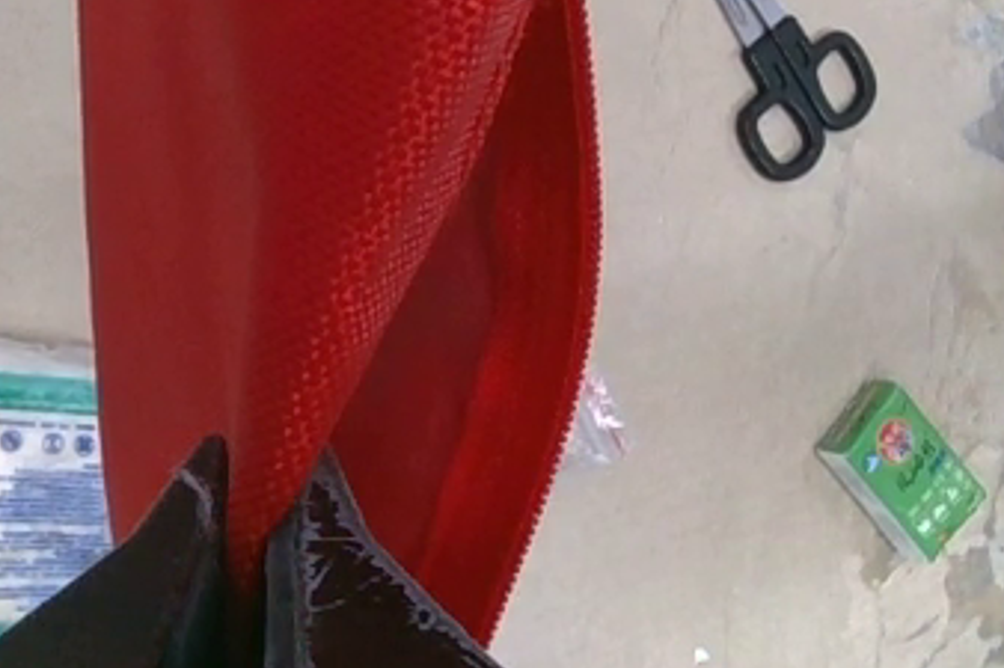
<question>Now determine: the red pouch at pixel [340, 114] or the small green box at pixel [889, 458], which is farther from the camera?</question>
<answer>The small green box.</answer>
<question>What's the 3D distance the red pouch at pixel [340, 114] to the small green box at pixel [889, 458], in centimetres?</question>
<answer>39.3 centimetres.</answer>
